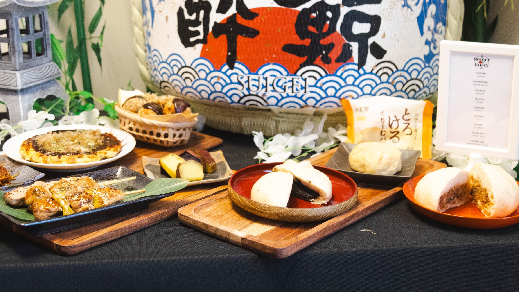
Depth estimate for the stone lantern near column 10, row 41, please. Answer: about 53.5 in
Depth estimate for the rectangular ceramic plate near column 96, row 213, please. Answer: about 41.3 in
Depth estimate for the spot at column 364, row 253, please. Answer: about 39.9 in
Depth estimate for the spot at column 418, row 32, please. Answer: about 55.6 in
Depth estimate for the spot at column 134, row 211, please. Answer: about 43.2 in
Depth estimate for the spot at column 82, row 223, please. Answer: about 41.2 in
